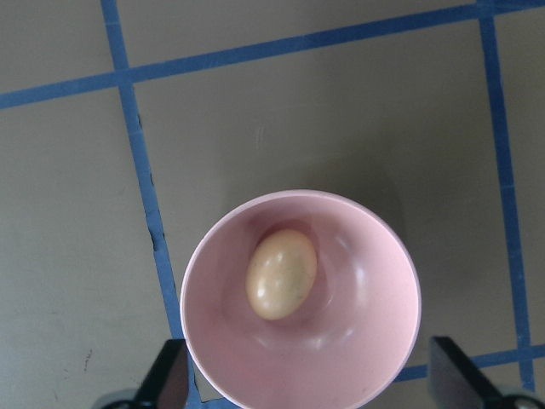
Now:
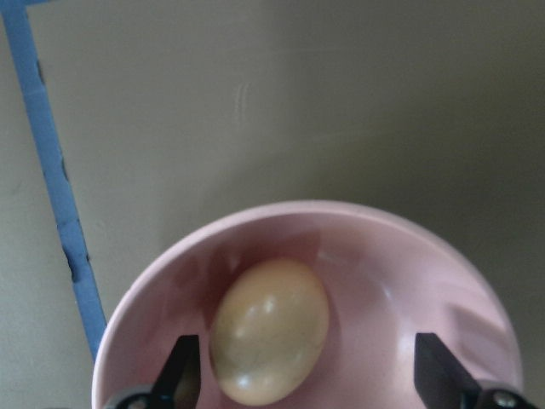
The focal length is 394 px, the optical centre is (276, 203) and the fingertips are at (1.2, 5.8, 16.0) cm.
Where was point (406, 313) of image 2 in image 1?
[362, 264]
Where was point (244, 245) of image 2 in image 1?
[263, 221]
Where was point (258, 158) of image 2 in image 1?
[270, 171]
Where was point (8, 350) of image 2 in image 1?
[109, 296]
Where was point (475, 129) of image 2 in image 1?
[407, 151]
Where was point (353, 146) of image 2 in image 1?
[329, 162]
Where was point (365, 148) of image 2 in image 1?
[336, 164]
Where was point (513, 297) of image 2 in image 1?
[435, 260]
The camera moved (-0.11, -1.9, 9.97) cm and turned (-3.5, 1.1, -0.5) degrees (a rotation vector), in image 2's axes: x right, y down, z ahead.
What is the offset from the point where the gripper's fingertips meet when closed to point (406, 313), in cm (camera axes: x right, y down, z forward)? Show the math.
Match in image 1: (362, 264)
Lens distortion: small
Corrected for the turn = (362, 264) rotated by (3.5, -1.1, 0.5) degrees = (353, 240)
Shift in y = 240 - 313 = -73 px
Pixels from centre = 240 - 203 = 37 px
Depth = (focal length · move down - pixels from centre · move ahead) / shift = (394 · (-1.9) - 37 · 9.97) / (-73) = (-748.6 - 368.89) / (-73) = -1117.49 / (-73) = 15.3 cm
Right of the camera = (x - centre x) · depth / focal length = (406 - 276) · 15.3 / 394 = 5.0 cm
Down from the camera = (y - centre y) · depth / focal length = (313 - 203) · 15.3 / 394 = 4.3 cm
Offset = (right, down, depth) - fingertips = (5.0, 4.3, 15.3) - (1.2, 5.8, 16.0) = (3.8, -1.5, -0.7) cm
Would closing now pinch that exact spot? maybe
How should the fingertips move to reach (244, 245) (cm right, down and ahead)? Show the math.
Match in image 1: (263, 221)
Lens distortion: small
Corrected for the turn = (263, 221) rotated by (3.5, -1.1, 0.5) degrees = (255, 197)
Shift in y = 197 - 245 = -48 px
Pixels from centre = 197 - 203 = -6 px
Depth = (focal length · move down - pixels from centre · move ahead) / shift = (394 · (-1.9) - (-6) · 9.97) / (-48) = (-748.6 - (-59.82)) / (-48) = -688.78 / (-48) = 14.3 cm
Right of the camera = (x - centre x) · depth / focal length = (244 - 276) · 14.3 / 394 = -1.2 cm
Down from the camera = (y - centre y) · depth / focal length = (245 - 203) · 14.3 / 394 = 1.5 cm
Offset = (right, down, depth) - fingertips = (-1.2, 1.5, 14.3) - (1.2, 5.8, 16.0) = (-2.4, -4.3, -1.7) cm
Would closing now pinch that exact spot? no
